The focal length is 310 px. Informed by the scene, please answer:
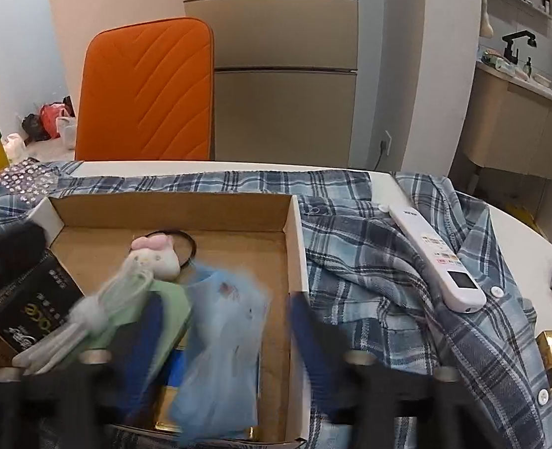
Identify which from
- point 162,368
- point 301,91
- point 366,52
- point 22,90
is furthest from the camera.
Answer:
point 22,90

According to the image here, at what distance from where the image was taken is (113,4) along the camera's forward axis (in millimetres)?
1028

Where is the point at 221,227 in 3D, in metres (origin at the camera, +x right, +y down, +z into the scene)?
(-0.047, 0.003, 0.259)

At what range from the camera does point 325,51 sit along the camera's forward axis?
79.2 centimetres

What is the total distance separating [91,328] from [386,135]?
1362 millimetres

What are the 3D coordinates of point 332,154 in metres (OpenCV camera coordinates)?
(0.200, -0.237, 1.022)

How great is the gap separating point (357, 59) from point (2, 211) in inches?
36.52

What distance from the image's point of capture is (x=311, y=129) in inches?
37.85

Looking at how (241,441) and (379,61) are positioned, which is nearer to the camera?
(241,441)

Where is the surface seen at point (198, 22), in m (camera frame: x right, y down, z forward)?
(-0.115, -0.333, 0.412)

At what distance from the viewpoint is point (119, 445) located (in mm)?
126

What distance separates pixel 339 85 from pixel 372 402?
942mm

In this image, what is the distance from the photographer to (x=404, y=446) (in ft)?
0.43

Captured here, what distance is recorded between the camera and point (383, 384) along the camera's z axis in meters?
0.07

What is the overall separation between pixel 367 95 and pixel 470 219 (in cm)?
129.0

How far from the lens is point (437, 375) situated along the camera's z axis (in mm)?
73

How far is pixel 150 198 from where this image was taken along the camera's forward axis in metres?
0.24

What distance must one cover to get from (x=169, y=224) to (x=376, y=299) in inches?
7.14

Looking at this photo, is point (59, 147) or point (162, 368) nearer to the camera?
point (162, 368)

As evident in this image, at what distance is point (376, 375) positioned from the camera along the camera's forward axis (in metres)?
0.07

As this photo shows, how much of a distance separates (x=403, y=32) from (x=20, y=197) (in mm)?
1268

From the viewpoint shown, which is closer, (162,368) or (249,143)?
(162,368)

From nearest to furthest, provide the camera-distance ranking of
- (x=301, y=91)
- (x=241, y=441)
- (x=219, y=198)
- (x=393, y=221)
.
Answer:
(x=241, y=441), (x=219, y=198), (x=393, y=221), (x=301, y=91)
